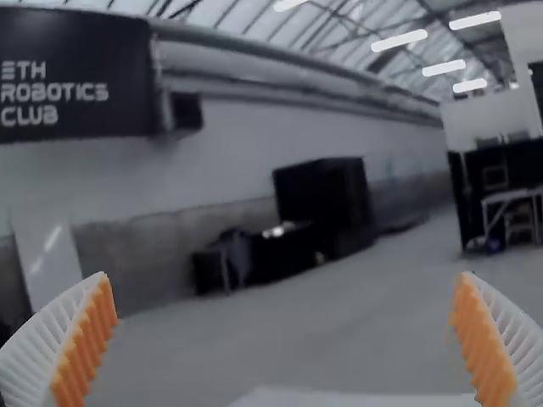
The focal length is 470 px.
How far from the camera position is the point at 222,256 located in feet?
12.96
